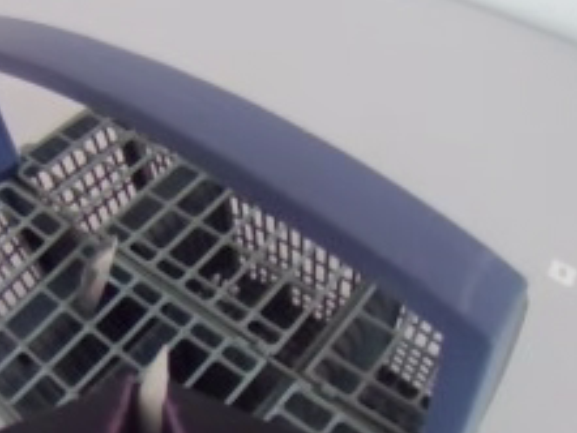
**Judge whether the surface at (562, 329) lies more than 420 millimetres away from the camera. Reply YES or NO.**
NO

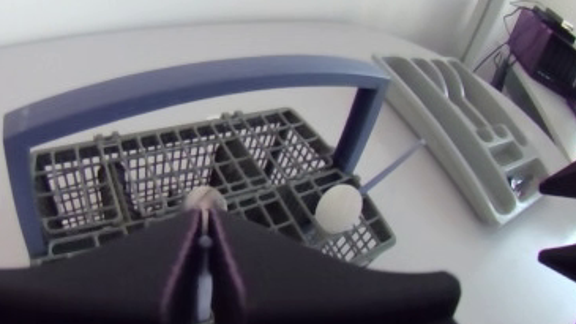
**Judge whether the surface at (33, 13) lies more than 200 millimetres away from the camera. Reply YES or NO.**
YES

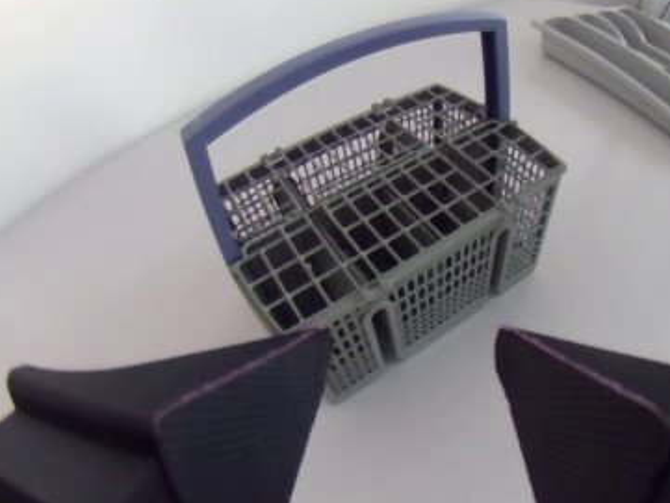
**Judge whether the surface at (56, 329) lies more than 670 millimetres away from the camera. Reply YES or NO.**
NO

